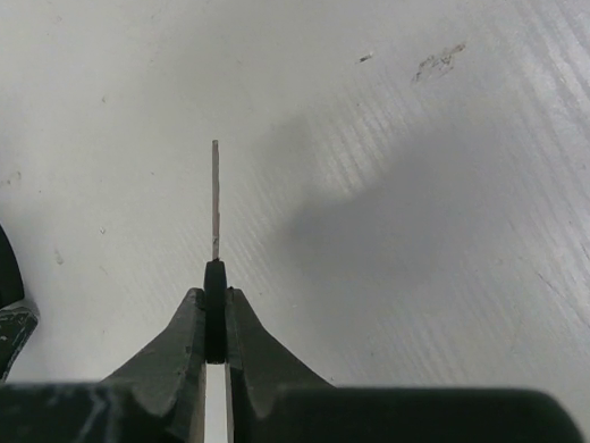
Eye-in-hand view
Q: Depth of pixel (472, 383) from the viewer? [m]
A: ~0.189 m
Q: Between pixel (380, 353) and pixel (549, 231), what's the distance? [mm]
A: ~74 mm
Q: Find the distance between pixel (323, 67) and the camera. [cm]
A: ~18.2 cm
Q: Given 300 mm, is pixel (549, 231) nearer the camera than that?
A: yes
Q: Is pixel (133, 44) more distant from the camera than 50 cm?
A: no
